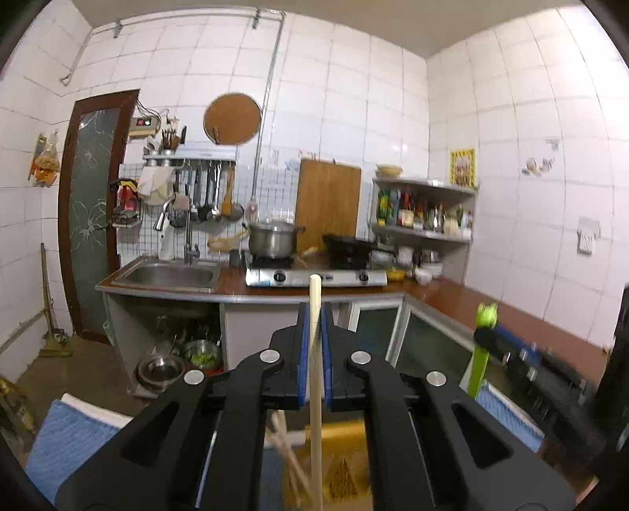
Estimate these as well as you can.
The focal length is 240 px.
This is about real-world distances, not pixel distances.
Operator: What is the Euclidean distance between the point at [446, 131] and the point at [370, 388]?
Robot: 206.3 centimeters
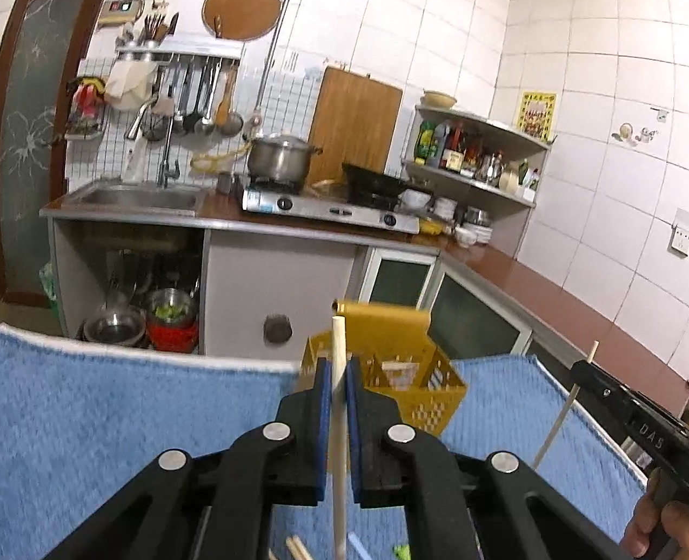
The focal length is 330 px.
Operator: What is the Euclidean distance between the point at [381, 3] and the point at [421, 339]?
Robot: 179.2 centimeters
